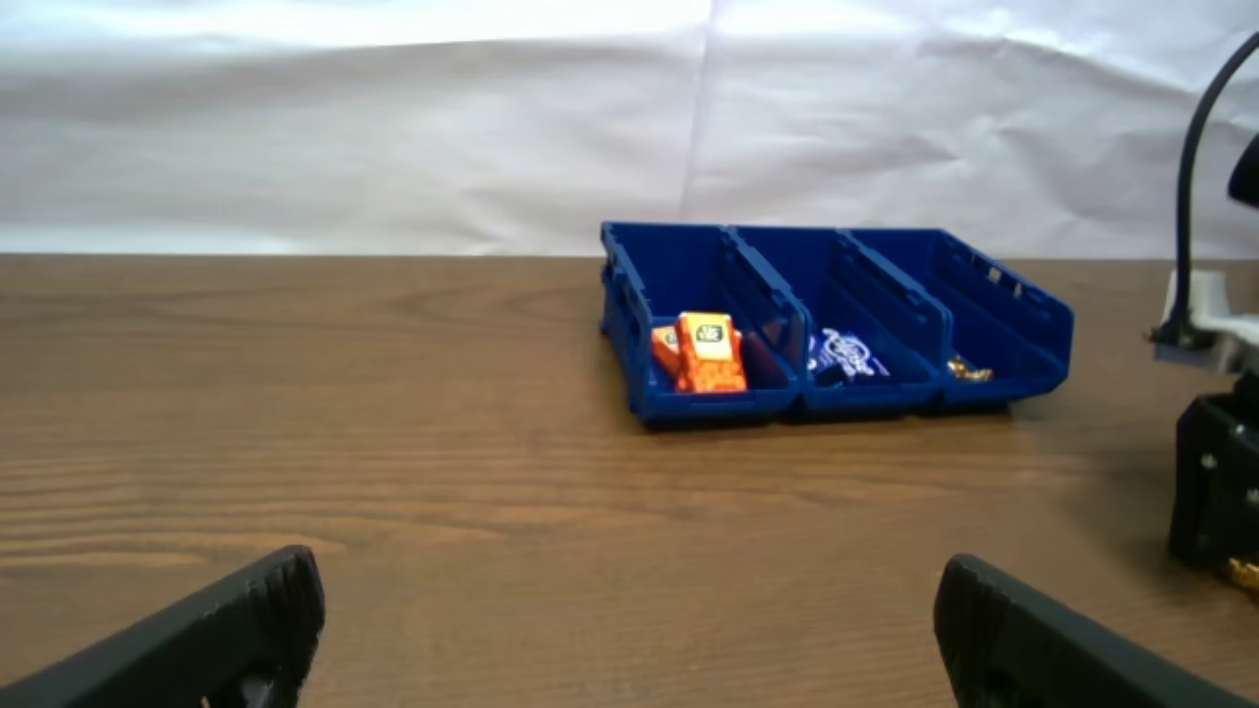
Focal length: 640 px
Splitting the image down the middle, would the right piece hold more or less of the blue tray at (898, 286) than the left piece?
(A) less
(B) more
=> B
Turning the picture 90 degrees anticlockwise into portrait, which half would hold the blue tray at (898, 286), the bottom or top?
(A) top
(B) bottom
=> A
